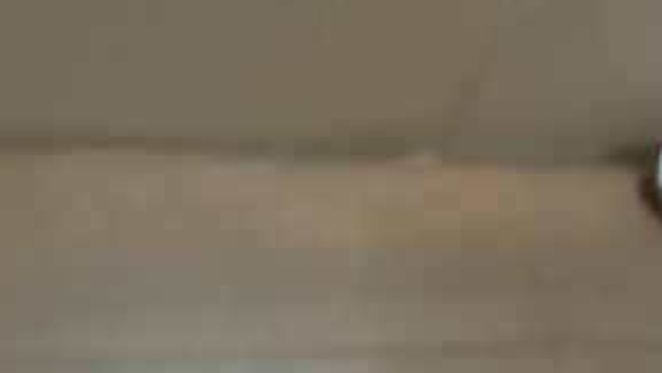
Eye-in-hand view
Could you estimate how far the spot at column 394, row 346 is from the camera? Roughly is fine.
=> ~19 in.
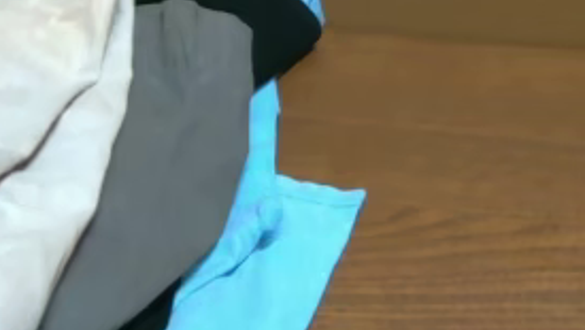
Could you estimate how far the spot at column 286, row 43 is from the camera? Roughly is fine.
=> ~21 in.
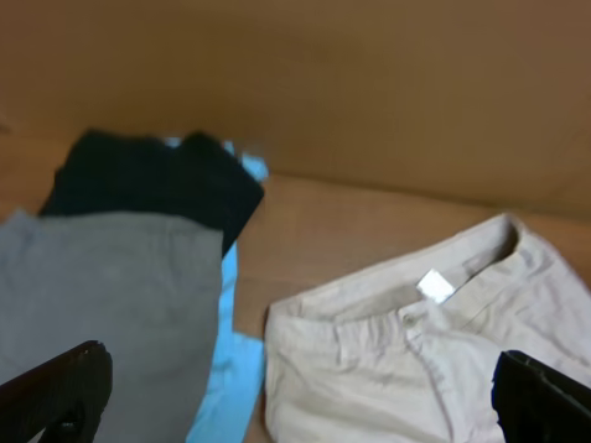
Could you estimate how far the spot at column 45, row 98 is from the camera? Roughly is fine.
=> ~21 in.
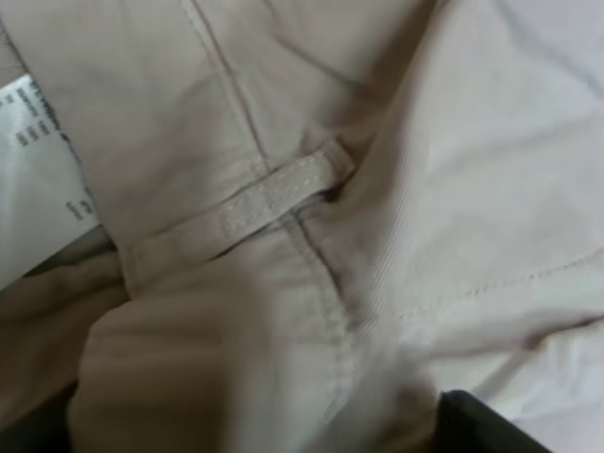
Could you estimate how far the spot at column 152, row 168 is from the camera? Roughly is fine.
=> ~5 in.
